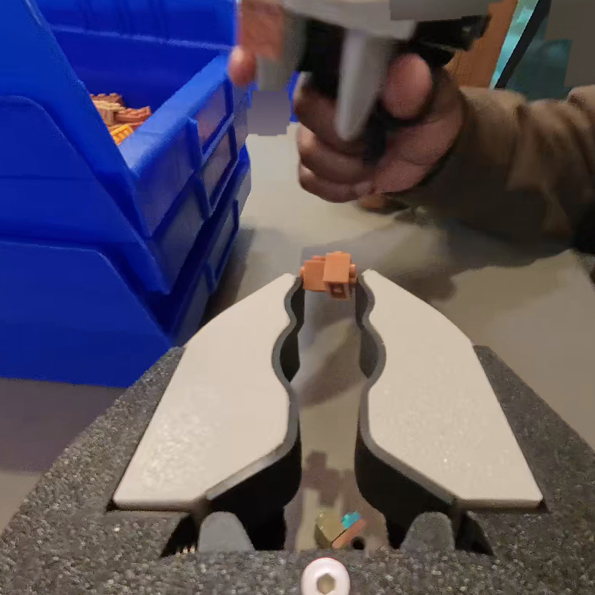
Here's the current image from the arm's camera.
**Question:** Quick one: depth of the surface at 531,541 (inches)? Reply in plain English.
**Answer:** Estimated at 2.1 in.

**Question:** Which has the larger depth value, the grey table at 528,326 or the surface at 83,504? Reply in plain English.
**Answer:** That would be the grey table at 528,326.

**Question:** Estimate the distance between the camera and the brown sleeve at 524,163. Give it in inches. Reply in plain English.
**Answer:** The brown sleeve at 524,163 sits about 11.6 in away.

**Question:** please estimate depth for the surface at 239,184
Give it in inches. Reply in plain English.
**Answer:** Approximately 12.0 in.

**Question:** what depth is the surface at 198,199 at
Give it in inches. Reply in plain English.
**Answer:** Approximately 8.1 in.

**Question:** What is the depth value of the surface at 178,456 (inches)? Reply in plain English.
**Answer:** Depth: 2.8 in.

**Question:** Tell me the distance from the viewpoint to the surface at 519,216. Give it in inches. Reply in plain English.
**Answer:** Close to 12.6 in.

